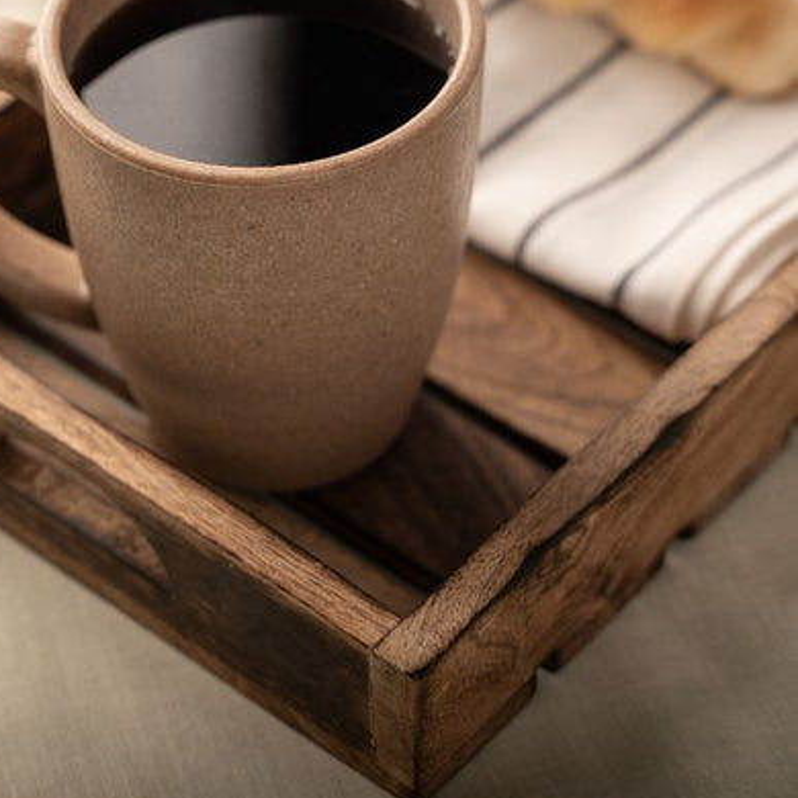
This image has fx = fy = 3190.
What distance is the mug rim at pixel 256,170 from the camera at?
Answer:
57.7cm
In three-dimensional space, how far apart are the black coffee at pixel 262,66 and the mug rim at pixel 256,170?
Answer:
6.1cm
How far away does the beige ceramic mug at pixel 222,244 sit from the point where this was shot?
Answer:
58.6cm
